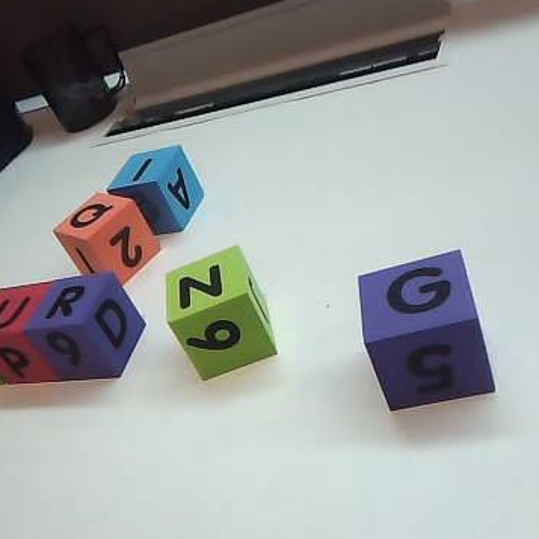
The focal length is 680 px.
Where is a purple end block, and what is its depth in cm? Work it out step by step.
Pixel: (421, 323)
Endpoints: (405, 265), (439, 401)
Size in the image = sqrt((439 - 405)^2 + (401 - 265)^2) = 140 px
Actual size: about 6.9 cm
Distance from the camera = focal length * actual size / size in the image = 680 * 6.9 / 140 = 33.5 cm
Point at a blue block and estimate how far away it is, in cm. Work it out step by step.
Pixel: (159, 180)
Endpoints: (130, 157), (193, 211)
Size in the image = sqrt((193 - 130)^2 + (211 - 157)^2) = 83 px
Actual size: about 7.0 cm
Distance from the camera = focal length * actual size / size in the image = 680 * 7.0 / 83 = 57.3 cm
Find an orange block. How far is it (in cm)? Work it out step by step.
Pixel: (106, 236)
Endpoints: (82, 206), (137, 271)
Size in the image = sqrt((137 - 82)^2 + (271 - 206)^2) = 85 px
Actual size: about 6.7 cm
Distance from the camera = focal length * actual size / size in the image = 680 * 6.7 / 85 = 53.6 cm
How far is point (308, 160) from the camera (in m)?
0.561
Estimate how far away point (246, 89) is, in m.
0.720
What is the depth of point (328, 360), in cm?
38.9
